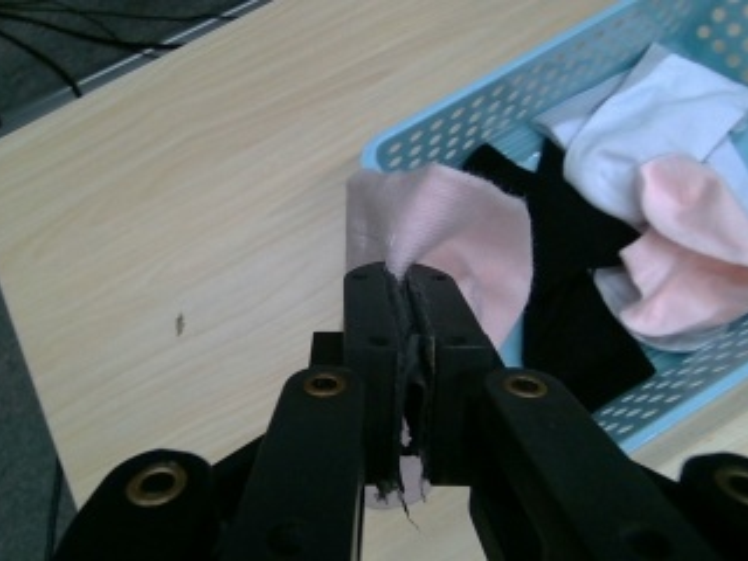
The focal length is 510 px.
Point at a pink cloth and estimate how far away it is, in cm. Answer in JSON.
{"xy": [702, 267], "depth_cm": 30.5}
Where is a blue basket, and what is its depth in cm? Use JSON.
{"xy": [730, 33], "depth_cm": 35.3}
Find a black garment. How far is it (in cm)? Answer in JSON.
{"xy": [578, 344], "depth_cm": 32.6}
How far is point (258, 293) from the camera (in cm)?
36.4
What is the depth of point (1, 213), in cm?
39.8
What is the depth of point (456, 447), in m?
0.082
